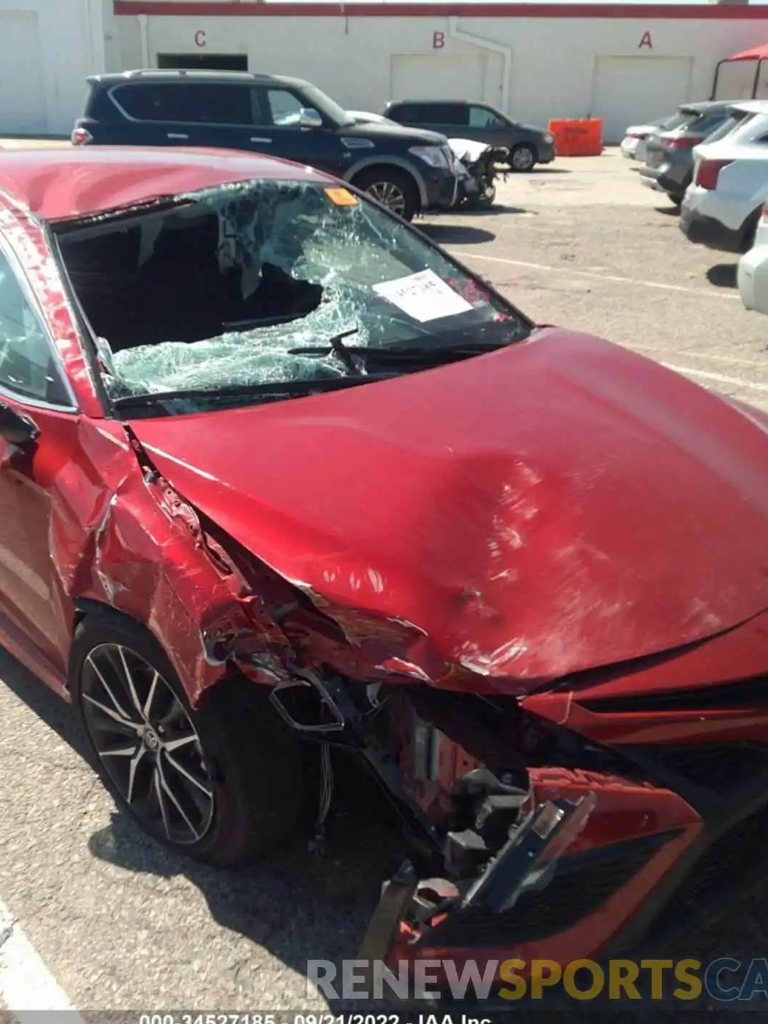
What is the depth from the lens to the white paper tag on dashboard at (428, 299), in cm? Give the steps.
Edge pixels: (372, 286), (472, 308)
Actual span across the view ≈ 35.8 cm
Apparent span = √((472 − 372)² + (308 − 286)²) = 102 px
Focal length ≈ 1020 px
Distance = focal length × actual span ÷ apparent span = 1020 × 35.8 ÷ 102 = 358.0 cm
